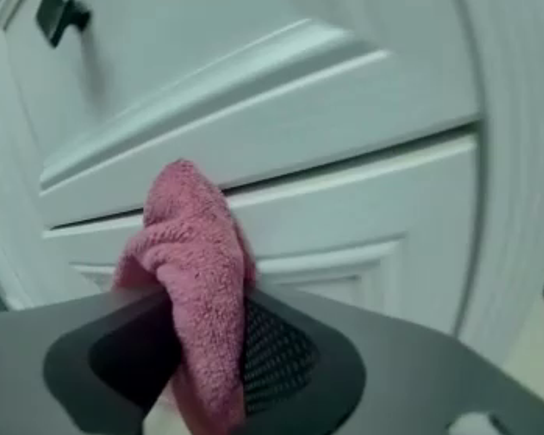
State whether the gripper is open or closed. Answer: The gripper is closed on the item it is holding.
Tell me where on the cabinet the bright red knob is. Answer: The knob is dark, not red; it's at the upper left.
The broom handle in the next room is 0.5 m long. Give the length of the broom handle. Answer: The broom handle is 0.5 m long.
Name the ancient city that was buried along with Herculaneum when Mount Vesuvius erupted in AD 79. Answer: The city was Pompeii.
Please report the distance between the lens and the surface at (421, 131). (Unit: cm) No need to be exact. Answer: roughly 8 centimeters
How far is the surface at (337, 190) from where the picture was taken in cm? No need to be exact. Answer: roughly 9 centimeters
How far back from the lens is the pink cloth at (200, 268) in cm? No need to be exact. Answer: roughly 9 centimeters
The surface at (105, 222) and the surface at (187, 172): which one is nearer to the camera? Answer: the surface at (187, 172)
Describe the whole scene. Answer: A dark gripper holds a pink, fuzzy cloth in front of pale cabinet fronts with raised panel mouldings. A dark knob is visible at the upper left, and a dark gap runs between the upper and lower fronts.
